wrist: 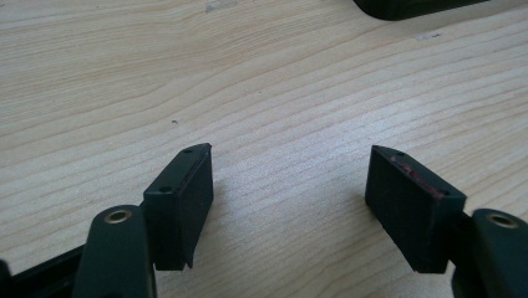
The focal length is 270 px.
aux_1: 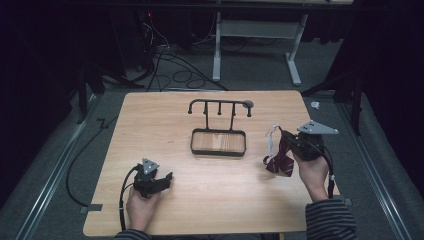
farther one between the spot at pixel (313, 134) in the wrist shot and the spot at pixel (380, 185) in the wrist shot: spot at pixel (313, 134) in the wrist shot
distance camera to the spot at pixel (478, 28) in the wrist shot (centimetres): 16.5
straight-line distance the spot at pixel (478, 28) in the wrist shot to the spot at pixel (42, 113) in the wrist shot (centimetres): 24.8
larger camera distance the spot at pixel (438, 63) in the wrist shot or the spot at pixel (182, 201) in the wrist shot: spot at pixel (438, 63) in the wrist shot
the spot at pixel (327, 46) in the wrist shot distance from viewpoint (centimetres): 15.5
